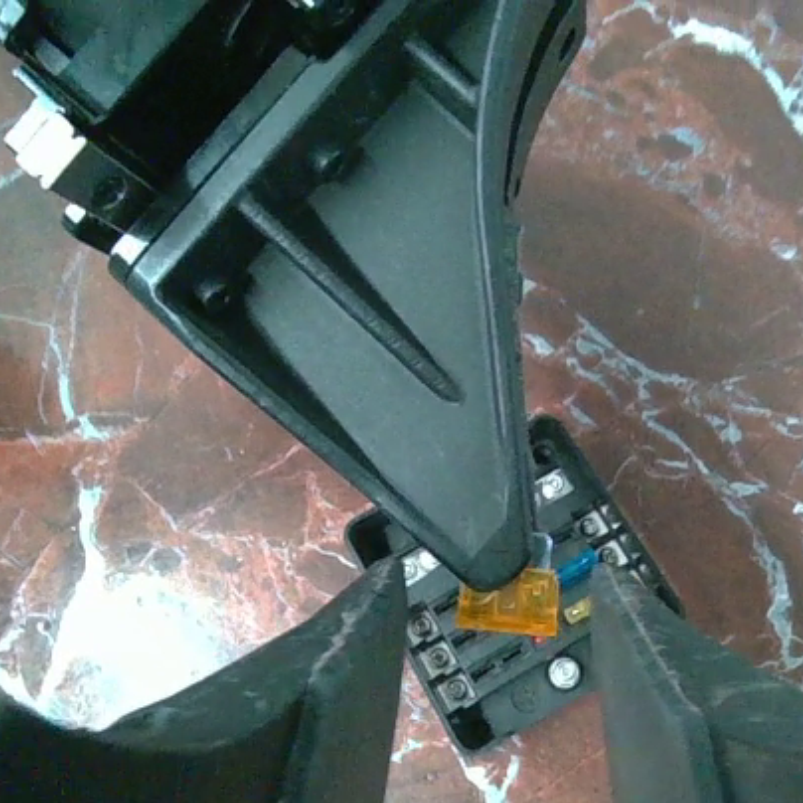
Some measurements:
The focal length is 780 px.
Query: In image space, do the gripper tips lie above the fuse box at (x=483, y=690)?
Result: Yes.
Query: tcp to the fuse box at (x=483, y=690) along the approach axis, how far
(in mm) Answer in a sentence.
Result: Only counting the approach direction, the fuse box at (x=483, y=690) is forward of the fingertip plane by 28 mm.
